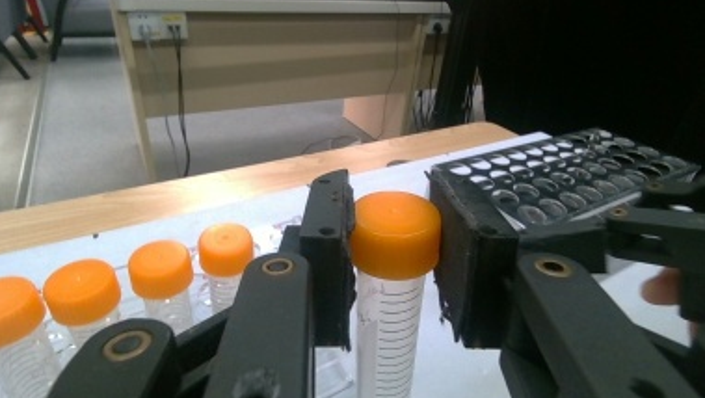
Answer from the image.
Prompt: Who is nearer to the camera, point 263,105 or point 261,145?
A) point 261,145 B) point 263,105
Response: B

Prompt: At what distance from the camera does point 103,66 appear?
A) 3.02 meters B) 6.39 meters
Response: A

Prompt: Say the depth of the orange cap near 395,237.
A) 0.14 meters B) 0.09 meters C) 0.06 meters D) 0.22 meters
Response: B

Prompt: What is the depth value of point 629,112?
A) 1.05 meters B) 1.85 meters
Response: A

Prompt: How far is point 551,164 from where the picture was taken?
A) 0.23 meters B) 0.15 meters C) 0.54 meters D) 0.35 meters
Response: D

